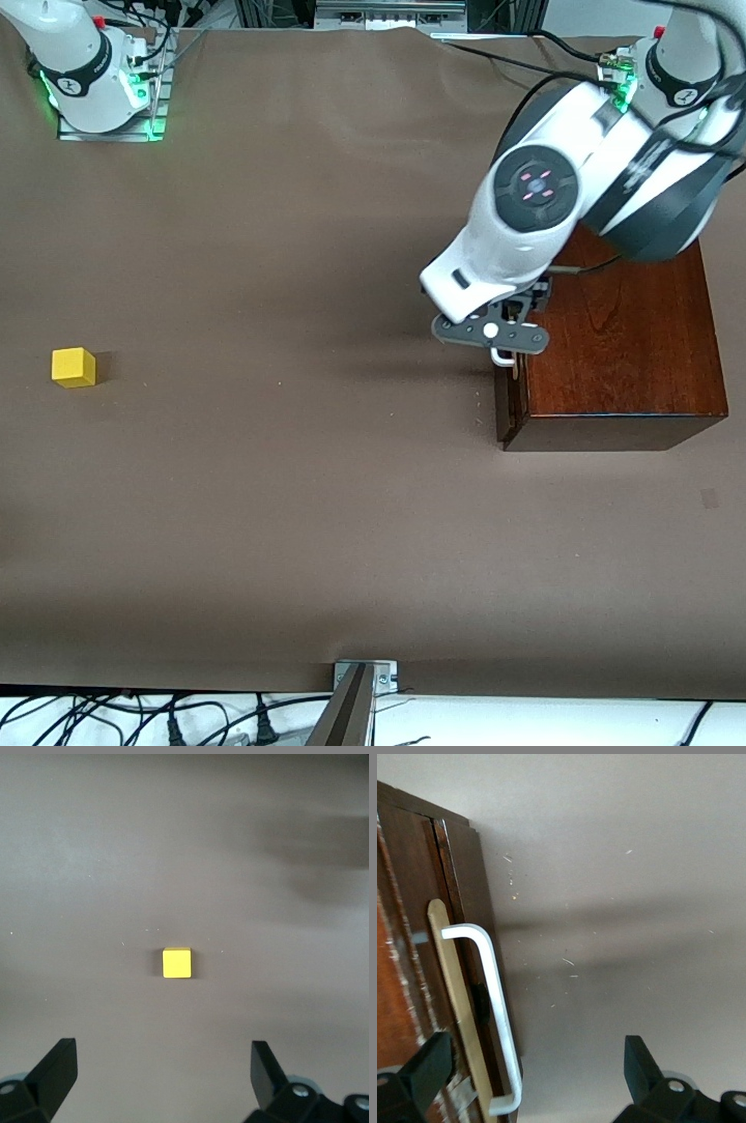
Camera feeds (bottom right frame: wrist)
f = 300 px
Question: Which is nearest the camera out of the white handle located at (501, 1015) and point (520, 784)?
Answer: the white handle located at (501, 1015)

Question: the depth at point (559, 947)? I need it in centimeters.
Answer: 38 cm

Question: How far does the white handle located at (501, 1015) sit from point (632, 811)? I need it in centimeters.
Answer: 26 cm

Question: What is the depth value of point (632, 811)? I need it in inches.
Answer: 13 in

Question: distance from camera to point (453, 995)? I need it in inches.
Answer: 8 in

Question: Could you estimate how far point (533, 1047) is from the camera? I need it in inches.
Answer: 16 in

